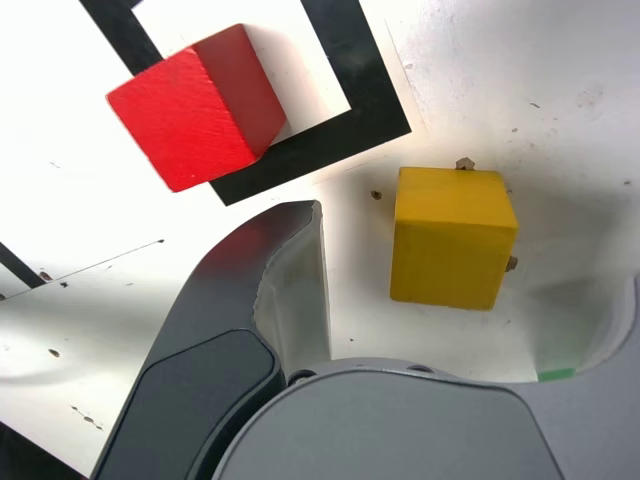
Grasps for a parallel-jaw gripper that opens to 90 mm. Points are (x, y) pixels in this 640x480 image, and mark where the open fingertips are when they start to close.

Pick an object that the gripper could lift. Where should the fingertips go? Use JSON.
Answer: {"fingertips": [[169, 11], [253, 174]]}

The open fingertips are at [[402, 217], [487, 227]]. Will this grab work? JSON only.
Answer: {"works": false, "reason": "too_narrow"}

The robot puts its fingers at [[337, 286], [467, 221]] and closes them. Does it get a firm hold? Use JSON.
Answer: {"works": false, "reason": "finger_hits_object"}

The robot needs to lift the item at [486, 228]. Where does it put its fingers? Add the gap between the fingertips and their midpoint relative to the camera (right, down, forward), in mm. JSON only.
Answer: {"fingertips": [[369, 218], [524, 226]], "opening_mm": 61, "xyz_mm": [52, -8, 161]}

